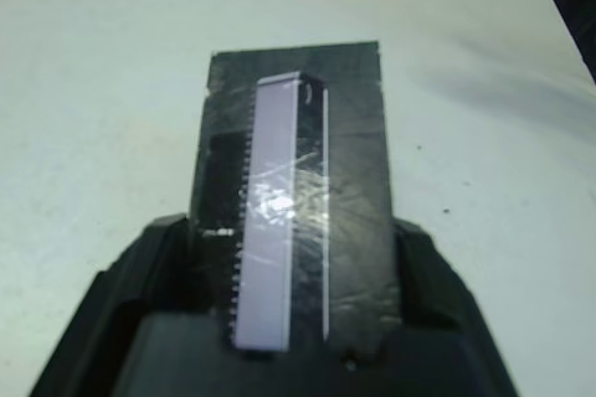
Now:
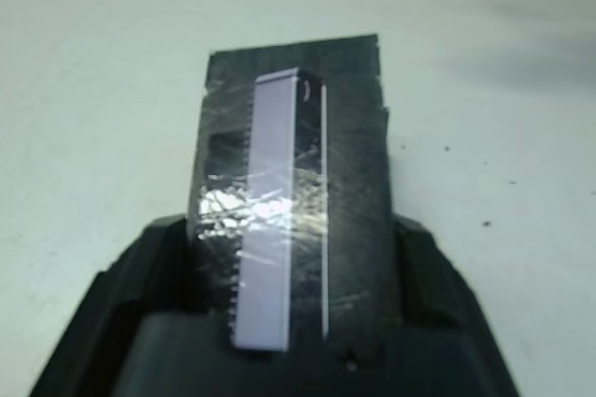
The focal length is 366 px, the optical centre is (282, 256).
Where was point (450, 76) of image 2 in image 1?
[426, 100]
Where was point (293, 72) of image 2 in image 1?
moved
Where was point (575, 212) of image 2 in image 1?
[508, 217]
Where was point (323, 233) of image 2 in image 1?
moved
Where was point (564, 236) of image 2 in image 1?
[498, 231]
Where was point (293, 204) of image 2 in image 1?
moved
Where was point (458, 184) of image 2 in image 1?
[427, 180]
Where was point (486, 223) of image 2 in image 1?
[444, 212]
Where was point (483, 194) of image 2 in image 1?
[444, 191]
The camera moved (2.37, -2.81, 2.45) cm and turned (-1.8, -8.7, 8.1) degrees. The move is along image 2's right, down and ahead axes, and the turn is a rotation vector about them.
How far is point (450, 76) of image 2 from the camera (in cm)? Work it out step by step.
In image 1: (426, 100)
Lens distortion: small
With the camera's turn undone = (426, 100) rotated by (1.8, 8.7, -8.1) degrees = (470, 50)
Parallax in y = 50 - 76 = -26 px
Pixels from centre = 50 - 256 = -206 px
Depth = (focal length * move down - pixels from centre * move ahead) / parallax = (366 * (-2.81) - (-206) * 2.45) / (-26) = (-1028.46 - (-504.7)) / (-26) = -523.76 / (-26) = 20.1 cm
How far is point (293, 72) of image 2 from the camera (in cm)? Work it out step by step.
In image 1: it moved, so can't triangulate
Estimated depth ~ 11.4 cm
